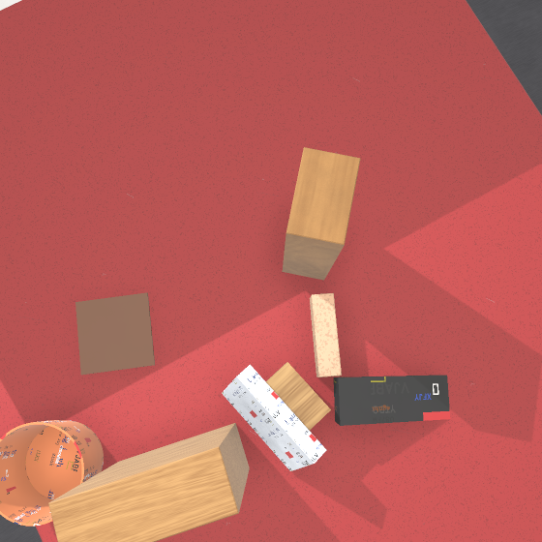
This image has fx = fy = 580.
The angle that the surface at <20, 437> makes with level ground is 86°.
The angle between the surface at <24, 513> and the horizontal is 88°.
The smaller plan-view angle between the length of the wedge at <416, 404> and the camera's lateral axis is 1°.
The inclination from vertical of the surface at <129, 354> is 90°.
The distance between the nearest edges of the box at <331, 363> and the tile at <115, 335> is 18.6 cm.
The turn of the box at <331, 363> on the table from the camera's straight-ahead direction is 4°.
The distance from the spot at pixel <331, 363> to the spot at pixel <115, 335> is 25.3 cm.
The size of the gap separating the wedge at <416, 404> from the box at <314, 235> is 11.4 cm.
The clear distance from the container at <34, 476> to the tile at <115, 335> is 5.2 cm.
